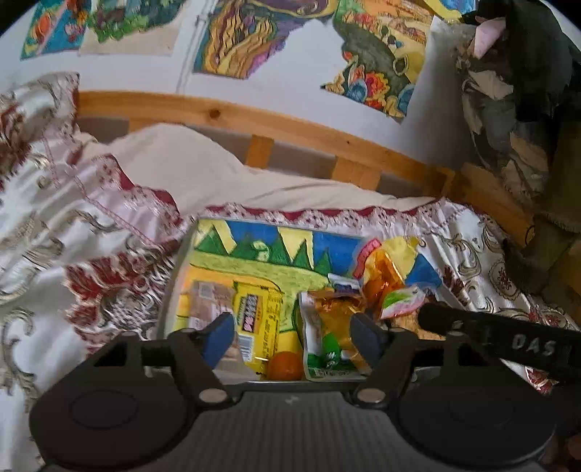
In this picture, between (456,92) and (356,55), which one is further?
(456,92)

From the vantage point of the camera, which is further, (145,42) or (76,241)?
(145,42)

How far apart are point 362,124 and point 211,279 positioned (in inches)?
20.33

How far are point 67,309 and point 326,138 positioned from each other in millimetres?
534

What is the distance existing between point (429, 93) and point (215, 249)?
2.179 ft

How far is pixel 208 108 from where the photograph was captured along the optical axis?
1.488 feet

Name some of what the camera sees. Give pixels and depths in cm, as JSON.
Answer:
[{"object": "orange cellophane sweet", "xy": [381, 272], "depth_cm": 31.0}, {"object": "small orange ball", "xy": [286, 365], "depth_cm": 20.5}, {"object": "tray", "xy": [171, 291], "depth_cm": 24.8}, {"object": "yellow packet", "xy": [256, 320], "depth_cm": 26.0}]

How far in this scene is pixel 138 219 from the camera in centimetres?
31.5

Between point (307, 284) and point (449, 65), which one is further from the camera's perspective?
point (449, 65)

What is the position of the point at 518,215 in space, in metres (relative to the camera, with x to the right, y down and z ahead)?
(0.508, -0.082, 0.444)

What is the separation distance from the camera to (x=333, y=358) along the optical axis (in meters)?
0.209

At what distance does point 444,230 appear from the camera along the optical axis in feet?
1.617

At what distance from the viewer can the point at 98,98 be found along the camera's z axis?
378mm

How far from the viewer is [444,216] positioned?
50.3 centimetres

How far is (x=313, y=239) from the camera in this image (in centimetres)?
41.1

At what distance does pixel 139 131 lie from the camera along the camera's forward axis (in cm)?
40.4

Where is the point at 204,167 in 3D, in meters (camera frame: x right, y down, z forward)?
(-0.154, -0.149, 0.438)

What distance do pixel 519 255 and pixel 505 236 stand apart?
13.7 centimetres
